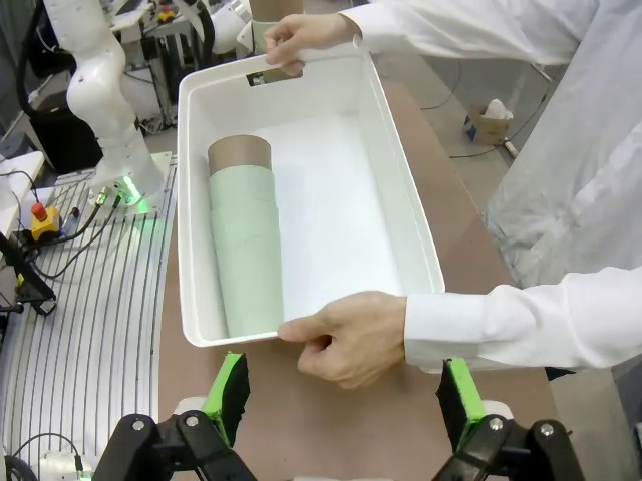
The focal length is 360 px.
The depth of the spot at (363, 235) is 0.481 m.
Measured from the camera, the spot at (450, 219) is 0.671 m away.
From the look of it, the spot at (241, 197) is 0.420 m from the camera.
